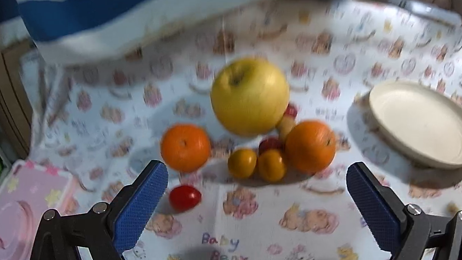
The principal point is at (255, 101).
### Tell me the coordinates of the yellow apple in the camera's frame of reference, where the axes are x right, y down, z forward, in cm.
(-0.5, -0.4, 19.9)

